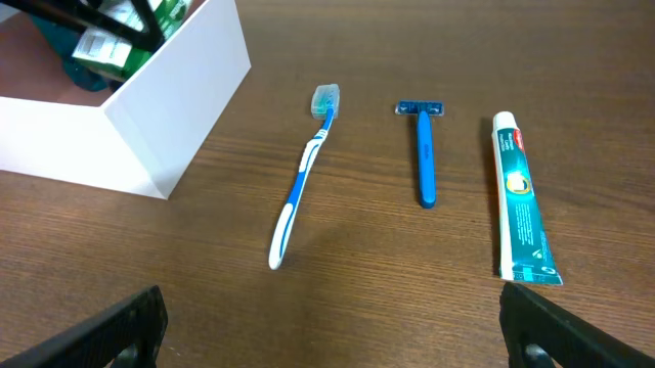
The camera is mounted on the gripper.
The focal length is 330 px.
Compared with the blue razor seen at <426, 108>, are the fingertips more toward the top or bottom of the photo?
Bottom
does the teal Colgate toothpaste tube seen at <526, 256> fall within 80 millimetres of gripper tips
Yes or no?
No
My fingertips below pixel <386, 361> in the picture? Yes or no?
No
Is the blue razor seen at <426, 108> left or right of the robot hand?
Right
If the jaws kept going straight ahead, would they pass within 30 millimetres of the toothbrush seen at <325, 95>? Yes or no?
Yes
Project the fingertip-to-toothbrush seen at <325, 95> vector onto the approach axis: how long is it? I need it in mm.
249 millimetres
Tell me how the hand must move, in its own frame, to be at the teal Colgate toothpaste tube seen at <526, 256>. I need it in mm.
127 millimetres right, 57 millimetres down and 99 millimetres forward
